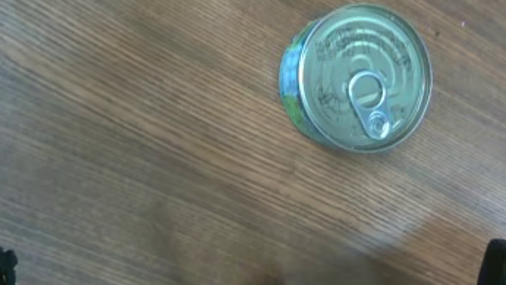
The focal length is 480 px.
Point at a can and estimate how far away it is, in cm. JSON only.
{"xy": [354, 74], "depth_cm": 24.3}
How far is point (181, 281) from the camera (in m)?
0.25
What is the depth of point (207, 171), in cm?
25.3
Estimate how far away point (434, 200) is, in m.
0.29
